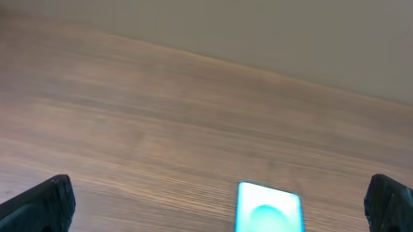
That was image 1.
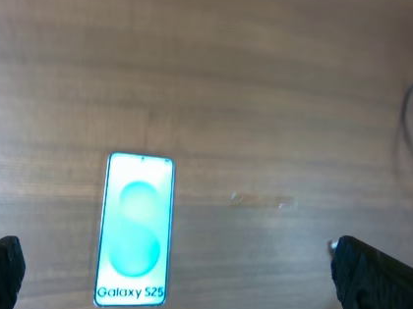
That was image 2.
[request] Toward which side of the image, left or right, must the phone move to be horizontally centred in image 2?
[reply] right
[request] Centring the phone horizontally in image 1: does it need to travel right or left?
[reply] left
